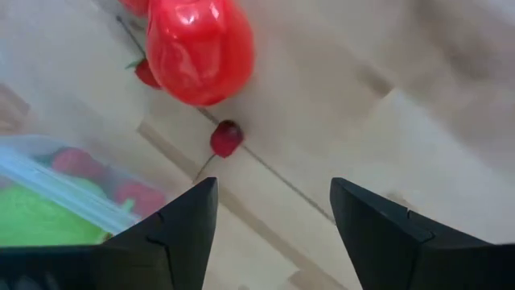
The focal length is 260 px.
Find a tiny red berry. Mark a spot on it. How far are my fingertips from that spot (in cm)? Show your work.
Where the fingertips would meet: pixel (281, 188), depth ≈ 10.9 cm
Tiny red berry: pixel (226, 138), depth ≈ 15.8 cm
Forward = object depth − fingertip depth = 15.8 − 10.9 = 4.9 cm
Right of the fingertips ≈ -2.9 cm
Down from the fingertips ≈ -2.2 cm
Distance = √(forward² + right² + down²) = √(4.9² + (-2.9)² + (-2.2)²) = 6.1 cm
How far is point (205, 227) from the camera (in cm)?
8.5
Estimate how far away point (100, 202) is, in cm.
13.5
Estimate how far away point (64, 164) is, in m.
0.179
